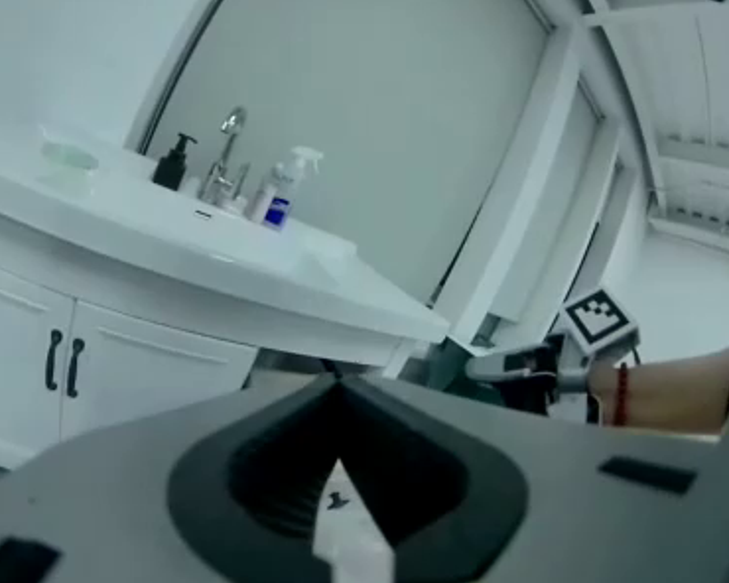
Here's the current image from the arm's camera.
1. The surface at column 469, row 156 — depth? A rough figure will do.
Depth: 140 cm.
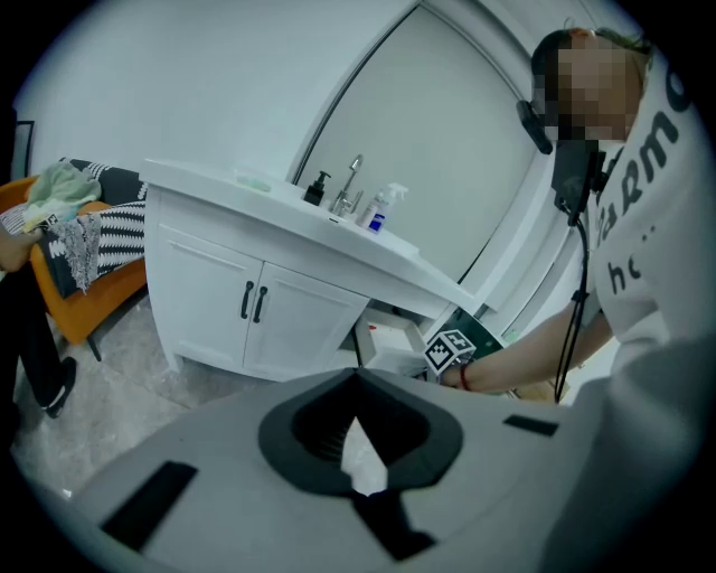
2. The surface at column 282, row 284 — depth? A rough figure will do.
Depth: 40 cm.
